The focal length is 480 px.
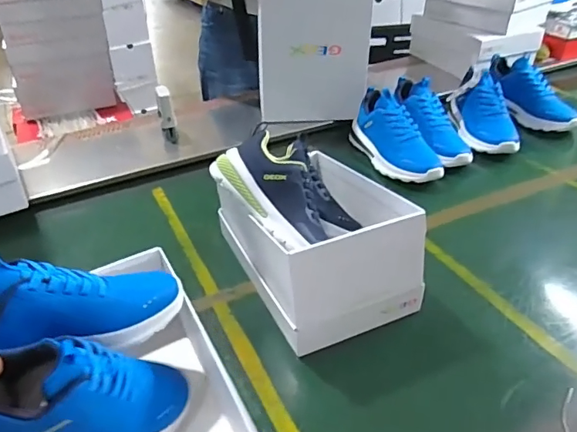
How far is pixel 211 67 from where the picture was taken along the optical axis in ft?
4.381

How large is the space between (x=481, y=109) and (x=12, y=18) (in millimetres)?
1306

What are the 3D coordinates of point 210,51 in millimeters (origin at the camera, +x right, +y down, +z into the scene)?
(-218, -453, 1323)

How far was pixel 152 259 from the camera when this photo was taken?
0.605 metres

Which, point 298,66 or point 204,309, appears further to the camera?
point 298,66

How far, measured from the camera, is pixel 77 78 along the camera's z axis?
1524mm

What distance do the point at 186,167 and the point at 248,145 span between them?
339mm

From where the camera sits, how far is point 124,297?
482 millimetres

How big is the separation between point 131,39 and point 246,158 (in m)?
1.795

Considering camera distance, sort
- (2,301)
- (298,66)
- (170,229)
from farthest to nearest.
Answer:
(298,66) > (170,229) > (2,301)

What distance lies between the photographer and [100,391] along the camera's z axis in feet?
1.309

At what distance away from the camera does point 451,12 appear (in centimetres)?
135.4

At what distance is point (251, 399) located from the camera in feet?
1.836

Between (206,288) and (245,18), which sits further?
(245,18)

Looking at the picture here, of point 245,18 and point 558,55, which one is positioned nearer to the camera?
point 245,18

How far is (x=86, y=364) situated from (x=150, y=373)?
9.6 centimetres

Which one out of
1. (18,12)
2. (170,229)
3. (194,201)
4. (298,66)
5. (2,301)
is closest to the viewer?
(2,301)

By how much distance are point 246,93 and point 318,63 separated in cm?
31.4

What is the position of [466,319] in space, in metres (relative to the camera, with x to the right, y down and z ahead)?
(0.247, 0.146, 0.685)

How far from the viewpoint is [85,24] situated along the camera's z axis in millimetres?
1480

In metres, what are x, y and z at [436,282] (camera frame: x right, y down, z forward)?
(0.225, 0.103, 0.747)

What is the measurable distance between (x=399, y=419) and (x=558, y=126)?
84.6 cm

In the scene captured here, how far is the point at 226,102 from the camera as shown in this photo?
1327mm
